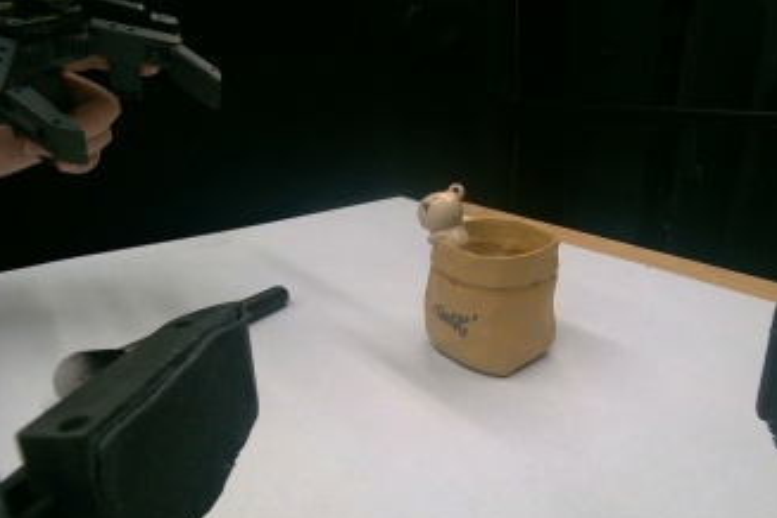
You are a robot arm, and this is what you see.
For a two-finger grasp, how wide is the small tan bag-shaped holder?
I'd say 77 millimetres.
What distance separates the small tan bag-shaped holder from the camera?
Approximately 283 millimetres.
